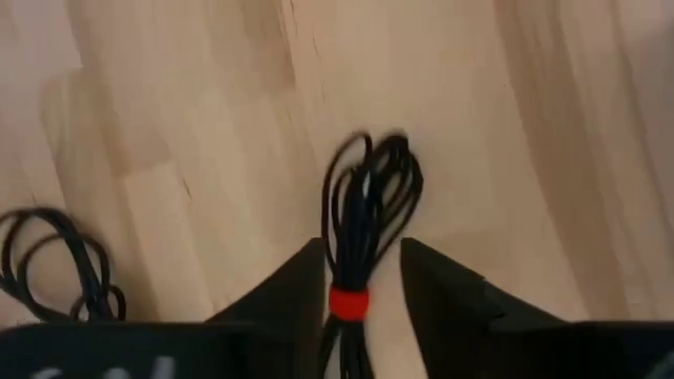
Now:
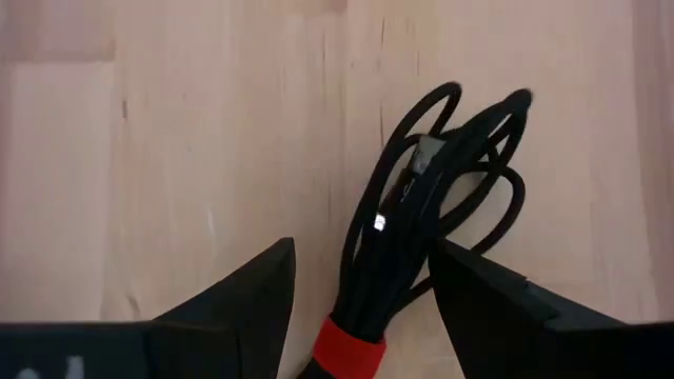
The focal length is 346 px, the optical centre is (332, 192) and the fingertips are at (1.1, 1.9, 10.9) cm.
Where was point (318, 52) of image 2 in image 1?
[286, 118]
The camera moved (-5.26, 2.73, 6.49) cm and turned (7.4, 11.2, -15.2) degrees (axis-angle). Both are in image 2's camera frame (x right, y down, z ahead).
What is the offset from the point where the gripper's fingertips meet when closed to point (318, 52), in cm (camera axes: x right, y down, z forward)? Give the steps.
Match in image 1: (286, 118)
Lens distortion: small
With the camera's turn undone = (286, 118) rotated by (-7.4, -11.2, 15.2) degrees = (233, 143)
Shift in y = 143 - 52 = 91 px
Pixels from centre = 143 - 192 = -49 px
Depth = (focal length * move down - pixels from centre * move ahead) / shift = (346 * 2.73 - (-49) * 6.49) / 91 = (944.58 - (-318.01)) / 91 = 1262.59 / 91 = 13.9 cm
Right of the camera = (x - centre x) * depth / focal length = (318 - 332) * 13.9 / 346 = -0.6 cm
Down from the camera = (y - centre y) * depth / focal length = (52 - 192) * 13.9 / 346 = -5.6 cm
Offset = (right, down, depth) - fingertips = (-0.6, -5.6, 13.9) - (1.1, 1.9, 10.9) = (-1.7, -7.5, 3.0) cm
Between the fingers? no
